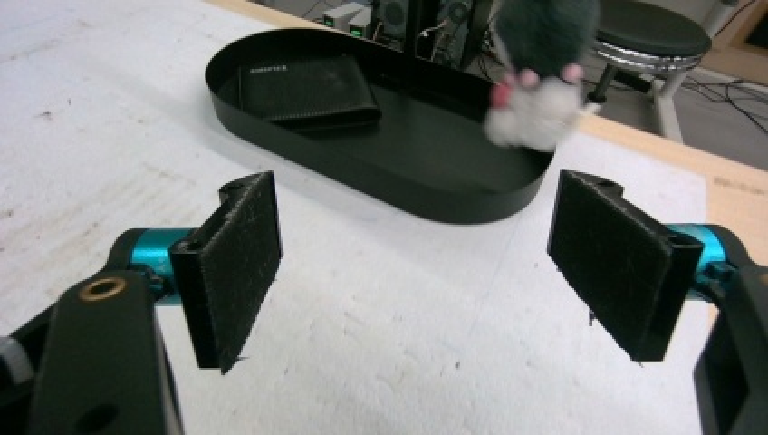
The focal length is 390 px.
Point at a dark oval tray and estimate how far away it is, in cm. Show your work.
Pixel: (419, 158)
Opposite edges: (209, 66), (543, 178)
Apparent size = √((543 - 209)² + (178 - 66)²) = 352 px
True size ≈ 29.2 cm
Depth = focal length × true size / apparent size = 390 × 29.2 / 352 = 32.4 cm
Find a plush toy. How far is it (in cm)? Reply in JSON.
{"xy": [542, 28], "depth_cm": 23.7}
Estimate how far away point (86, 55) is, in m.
0.39
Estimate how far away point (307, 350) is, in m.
0.20
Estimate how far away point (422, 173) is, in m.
0.30
